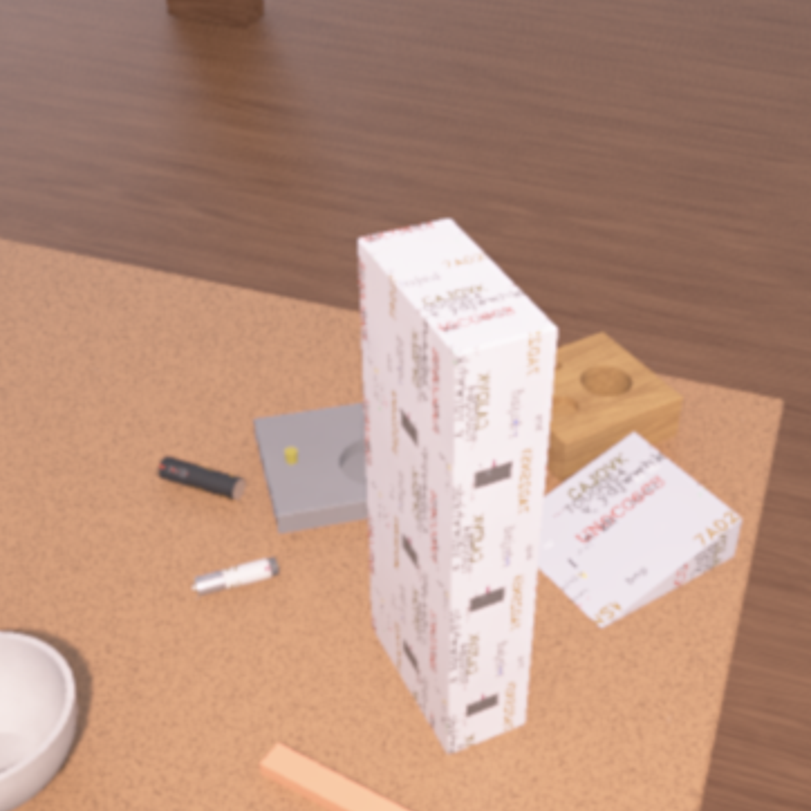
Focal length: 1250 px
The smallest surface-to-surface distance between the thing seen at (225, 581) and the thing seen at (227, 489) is 5.6 centimeters.
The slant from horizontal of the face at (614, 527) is 16 degrees.
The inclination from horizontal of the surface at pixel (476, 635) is 90 degrees.
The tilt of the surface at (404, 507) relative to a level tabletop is 90 degrees.
